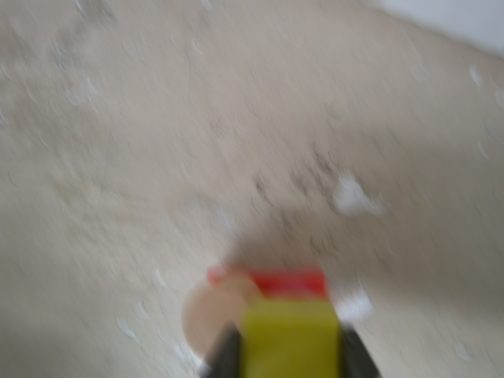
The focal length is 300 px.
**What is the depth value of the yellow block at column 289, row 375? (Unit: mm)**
83 mm

